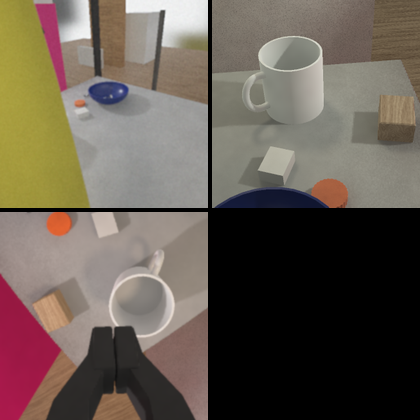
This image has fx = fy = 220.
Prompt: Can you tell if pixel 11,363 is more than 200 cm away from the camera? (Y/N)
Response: N

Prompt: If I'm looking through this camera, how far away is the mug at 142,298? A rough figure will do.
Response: From where the picture was taken, the mug at 142,298 is about 39 cm away.

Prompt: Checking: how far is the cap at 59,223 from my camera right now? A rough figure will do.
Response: From where the picture was taken, the cap at 59,223 is about 35 cm away.

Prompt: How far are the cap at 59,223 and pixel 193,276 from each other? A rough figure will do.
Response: A string stretched from the cap at 59,223 to pixel 193,276 would measure 25 cm.

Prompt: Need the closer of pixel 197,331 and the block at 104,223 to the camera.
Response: Between pixel 197,331 and the block at 104,223, the one closer to the camera is the block at 104,223.

